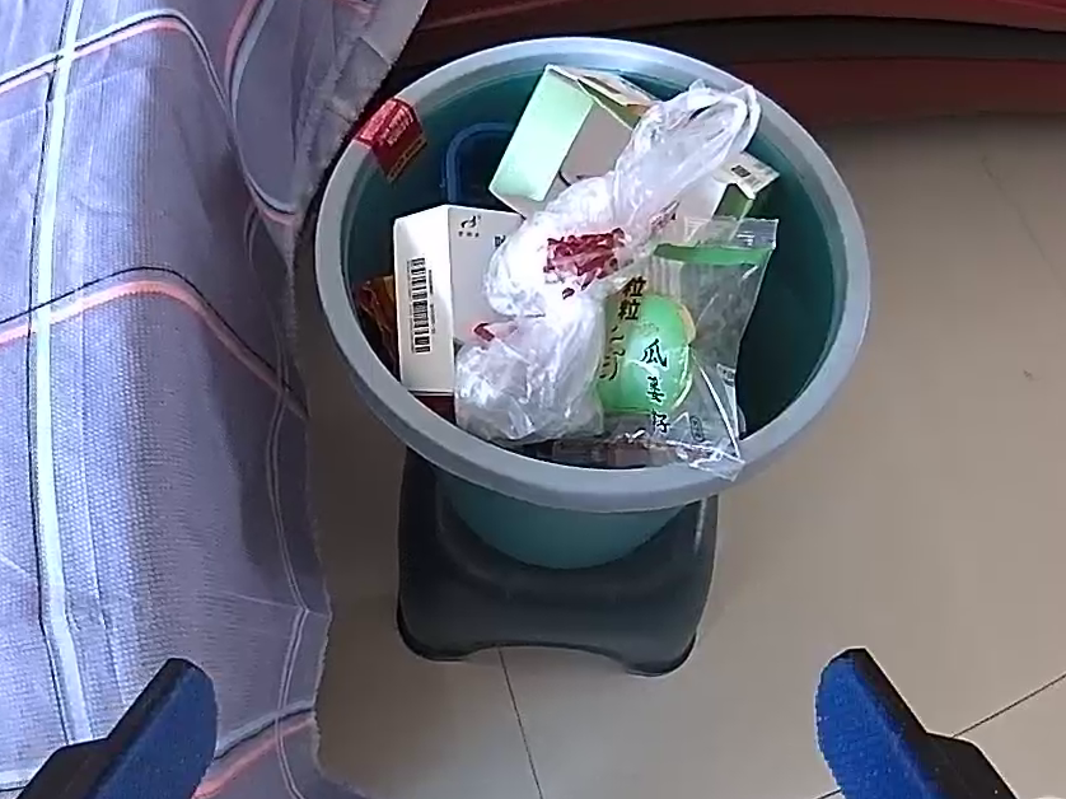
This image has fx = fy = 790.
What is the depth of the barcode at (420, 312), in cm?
30.9
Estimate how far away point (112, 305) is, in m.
0.24
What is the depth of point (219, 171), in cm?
32.1
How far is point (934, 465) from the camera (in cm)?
74.4
